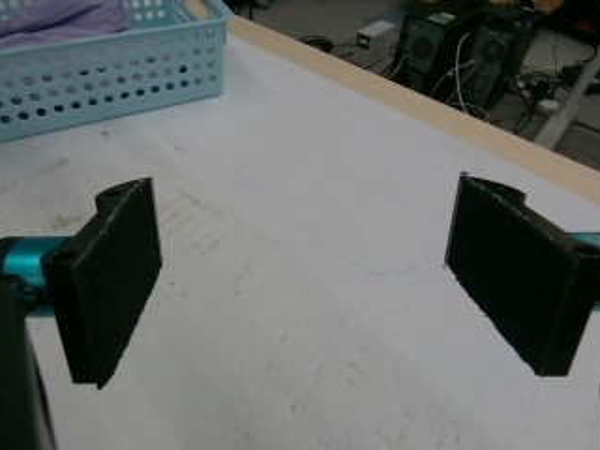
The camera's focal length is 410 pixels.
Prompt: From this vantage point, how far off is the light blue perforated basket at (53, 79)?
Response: 34.1 cm.

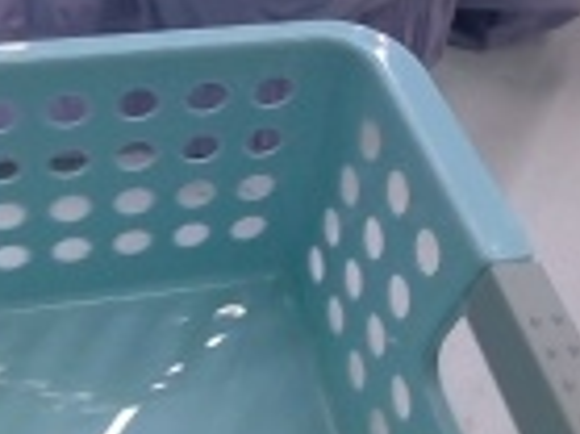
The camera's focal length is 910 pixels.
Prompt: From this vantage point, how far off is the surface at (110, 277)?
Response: 23.3 cm.

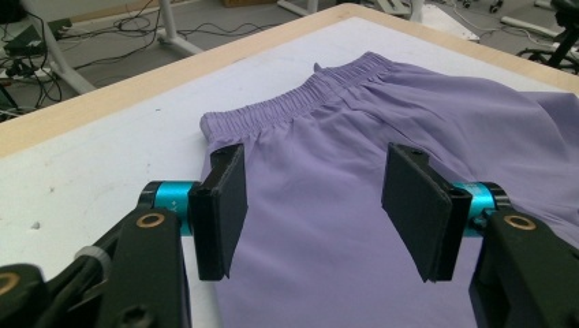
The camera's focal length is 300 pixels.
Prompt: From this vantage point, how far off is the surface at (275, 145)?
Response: 27.2 cm.

